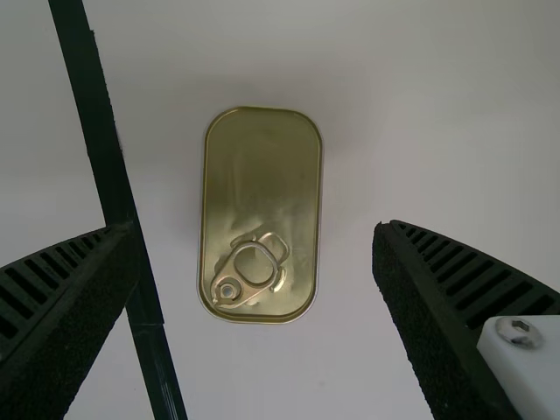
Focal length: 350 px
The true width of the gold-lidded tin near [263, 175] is 5.5cm.
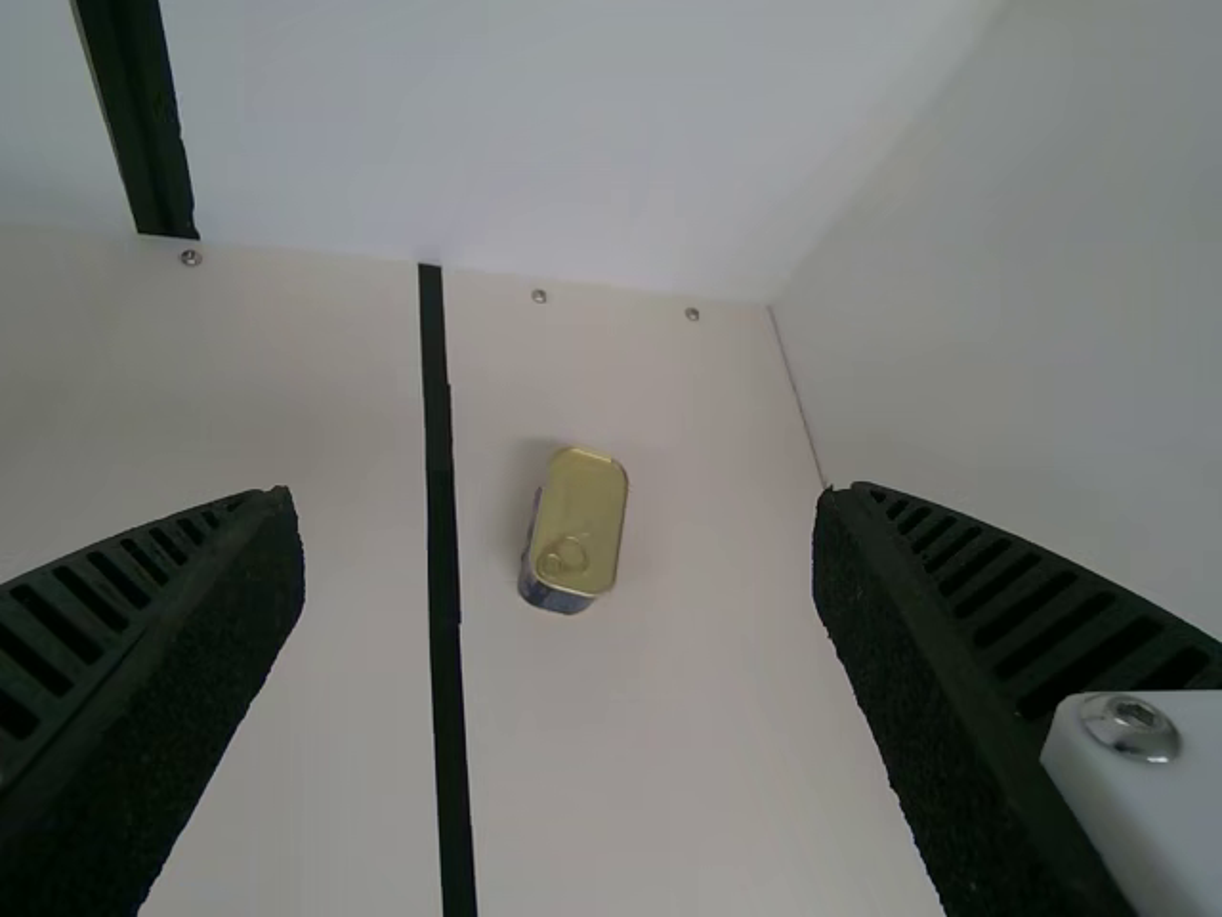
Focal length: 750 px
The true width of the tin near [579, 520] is 5.8cm.
